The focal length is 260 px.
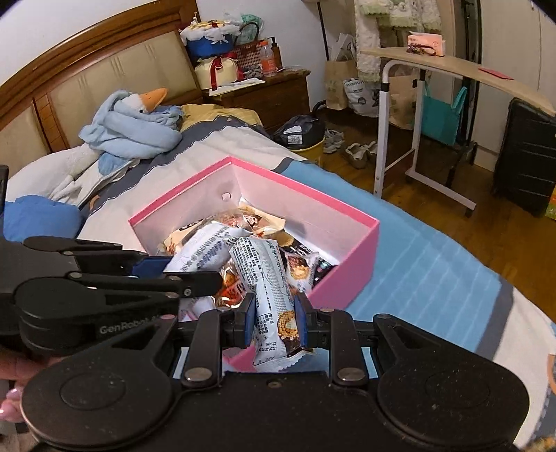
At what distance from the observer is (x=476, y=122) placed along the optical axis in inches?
38.56

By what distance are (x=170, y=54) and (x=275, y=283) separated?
45.72 inches

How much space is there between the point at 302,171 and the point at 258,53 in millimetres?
949

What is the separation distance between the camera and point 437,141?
102.4 centimetres

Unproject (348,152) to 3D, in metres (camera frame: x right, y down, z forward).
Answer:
(0.388, -0.482, 1.272)

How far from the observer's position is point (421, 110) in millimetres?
843

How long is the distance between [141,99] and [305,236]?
76.0 centimetres

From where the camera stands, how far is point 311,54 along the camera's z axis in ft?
4.281

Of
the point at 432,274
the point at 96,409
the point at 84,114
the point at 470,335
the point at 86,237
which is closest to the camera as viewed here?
the point at 96,409

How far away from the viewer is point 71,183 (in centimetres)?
65.6

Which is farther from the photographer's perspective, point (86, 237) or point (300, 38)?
point (300, 38)

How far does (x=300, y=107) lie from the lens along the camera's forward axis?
3.610 ft

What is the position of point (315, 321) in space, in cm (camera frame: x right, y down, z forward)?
(1.7, 3.3, 10.6)

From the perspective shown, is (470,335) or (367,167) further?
(367,167)

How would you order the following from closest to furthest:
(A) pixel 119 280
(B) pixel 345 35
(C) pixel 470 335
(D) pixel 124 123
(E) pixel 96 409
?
(E) pixel 96 409
(A) pixel 119 280
(C) pixel 470 335
(D) pixel 124 123
(B) pixel 345 35

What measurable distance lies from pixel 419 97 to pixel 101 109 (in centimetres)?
118.2

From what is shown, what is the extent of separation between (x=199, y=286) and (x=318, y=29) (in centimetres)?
176.4

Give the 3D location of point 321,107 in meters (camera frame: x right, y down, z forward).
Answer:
(0.326, -0.948, 1.615)

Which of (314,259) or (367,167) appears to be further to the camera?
(367,167)

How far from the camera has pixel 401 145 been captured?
1.286 meters

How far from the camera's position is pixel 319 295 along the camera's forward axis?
0.739 feet

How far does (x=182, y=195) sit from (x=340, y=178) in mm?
302

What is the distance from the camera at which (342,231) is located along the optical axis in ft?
1.038
